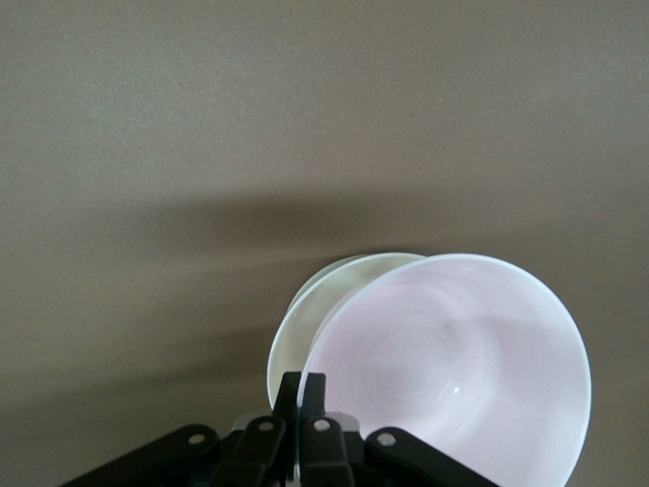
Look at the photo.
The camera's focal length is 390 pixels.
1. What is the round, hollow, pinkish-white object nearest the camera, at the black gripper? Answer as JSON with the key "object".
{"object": "bowl"}
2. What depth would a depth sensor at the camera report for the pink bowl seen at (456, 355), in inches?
It's about 7.8 inches away.
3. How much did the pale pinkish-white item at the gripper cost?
The photo doesn't show its price, so I can't tell.
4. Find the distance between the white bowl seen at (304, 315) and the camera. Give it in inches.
The white bowl seen at (304, 315) sits about 8.5 inches away.
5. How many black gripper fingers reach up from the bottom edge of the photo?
Two fingers
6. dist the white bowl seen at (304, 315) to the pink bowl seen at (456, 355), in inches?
Straight line: 3.2 inches.
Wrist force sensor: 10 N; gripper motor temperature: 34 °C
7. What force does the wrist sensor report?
The wrist force sensor reports 10 N.
